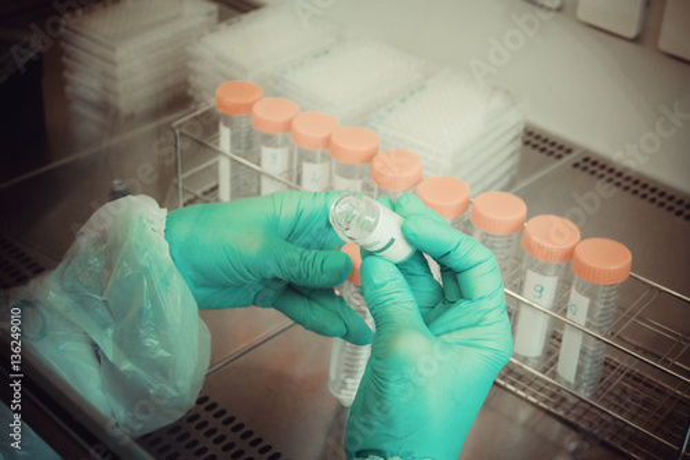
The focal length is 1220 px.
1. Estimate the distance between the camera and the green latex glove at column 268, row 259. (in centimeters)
70.8
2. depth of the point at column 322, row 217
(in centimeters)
71.8
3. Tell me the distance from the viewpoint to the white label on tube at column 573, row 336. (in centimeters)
72.9
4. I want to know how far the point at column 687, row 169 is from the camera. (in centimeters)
88.7
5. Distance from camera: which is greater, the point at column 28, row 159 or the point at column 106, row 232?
point at column 28, row 159
